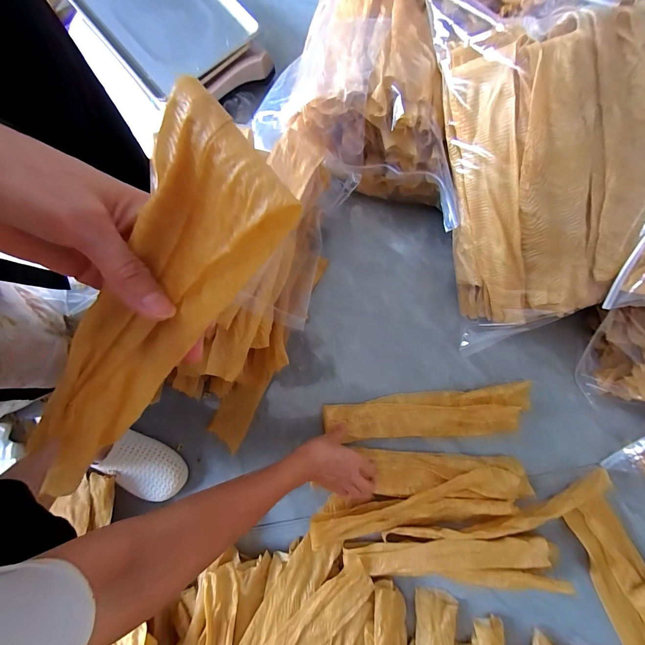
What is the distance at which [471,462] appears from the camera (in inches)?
20.46

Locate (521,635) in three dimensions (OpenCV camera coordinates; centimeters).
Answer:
(34.0, 53.4, 49.7)

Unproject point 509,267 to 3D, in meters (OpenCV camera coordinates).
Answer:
(0.287, -0.084, 0.446)

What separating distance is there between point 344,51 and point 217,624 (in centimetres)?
91.2

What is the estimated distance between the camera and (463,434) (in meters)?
0.537

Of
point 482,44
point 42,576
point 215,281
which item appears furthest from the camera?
point 482,44

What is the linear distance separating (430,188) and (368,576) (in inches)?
26.72

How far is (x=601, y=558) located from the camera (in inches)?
19.47

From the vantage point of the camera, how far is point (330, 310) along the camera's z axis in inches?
22.67

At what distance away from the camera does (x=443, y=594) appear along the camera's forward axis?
1.677 ft

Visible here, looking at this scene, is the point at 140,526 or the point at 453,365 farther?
the point at 453,365

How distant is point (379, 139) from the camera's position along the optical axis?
1.642 ft

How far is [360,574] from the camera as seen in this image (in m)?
0.477

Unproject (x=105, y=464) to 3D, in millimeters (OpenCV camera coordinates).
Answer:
(-363, 237, 488)

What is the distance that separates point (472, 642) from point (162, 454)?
616 millimetres

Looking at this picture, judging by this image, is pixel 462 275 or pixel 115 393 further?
pixel 462 275

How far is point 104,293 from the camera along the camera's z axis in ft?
0.566

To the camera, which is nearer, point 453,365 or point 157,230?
point 157,230

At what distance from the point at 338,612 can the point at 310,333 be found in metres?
0.455

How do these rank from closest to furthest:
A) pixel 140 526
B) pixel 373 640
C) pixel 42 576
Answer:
pixel 42 576, pixel 140 526, pixel 373 640

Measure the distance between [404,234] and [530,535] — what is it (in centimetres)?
57.2

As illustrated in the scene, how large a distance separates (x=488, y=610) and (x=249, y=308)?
65.4cm

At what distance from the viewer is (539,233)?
41.1cm
